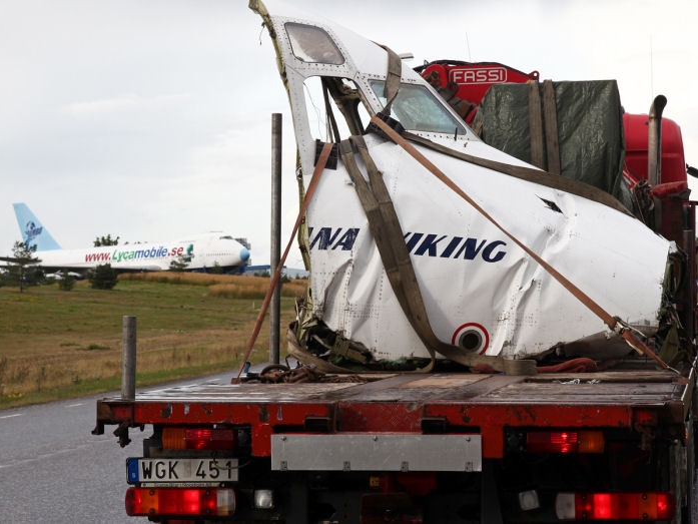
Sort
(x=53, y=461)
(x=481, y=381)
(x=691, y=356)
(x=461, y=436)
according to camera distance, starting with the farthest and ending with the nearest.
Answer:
(x=53, y=461)
(x=691, y=356)
(x=481, y=381)
(x=461, y=436)

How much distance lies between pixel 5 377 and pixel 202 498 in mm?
38083

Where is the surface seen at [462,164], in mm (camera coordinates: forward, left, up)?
(13219, -700, 601)

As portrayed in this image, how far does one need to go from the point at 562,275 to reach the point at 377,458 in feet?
13.6

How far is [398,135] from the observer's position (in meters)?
13.1

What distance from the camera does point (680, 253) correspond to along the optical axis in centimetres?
1356

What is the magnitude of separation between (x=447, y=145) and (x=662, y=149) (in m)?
4.81

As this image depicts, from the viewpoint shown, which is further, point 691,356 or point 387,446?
point 691,356

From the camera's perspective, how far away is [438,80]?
17406 millimetres

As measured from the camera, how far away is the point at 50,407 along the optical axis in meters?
34.1

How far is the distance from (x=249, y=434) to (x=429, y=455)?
1.04 meters

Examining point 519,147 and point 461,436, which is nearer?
point 461,436

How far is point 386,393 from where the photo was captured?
9633 millimetres

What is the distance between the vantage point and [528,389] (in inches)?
384

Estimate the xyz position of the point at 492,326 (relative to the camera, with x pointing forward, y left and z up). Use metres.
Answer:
(12.44, -0.83, -0.37)

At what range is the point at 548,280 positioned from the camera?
1226cm

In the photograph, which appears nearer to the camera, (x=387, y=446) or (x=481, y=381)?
(x=387, y=446)

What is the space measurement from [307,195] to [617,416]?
16.2 feet

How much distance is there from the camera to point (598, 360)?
40.6ft

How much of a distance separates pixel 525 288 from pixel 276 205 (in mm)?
3314

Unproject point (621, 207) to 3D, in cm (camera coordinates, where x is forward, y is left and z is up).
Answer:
(1379, -176, 35)

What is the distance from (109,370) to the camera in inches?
2036

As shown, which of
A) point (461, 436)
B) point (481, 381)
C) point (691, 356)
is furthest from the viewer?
point (691, 356)
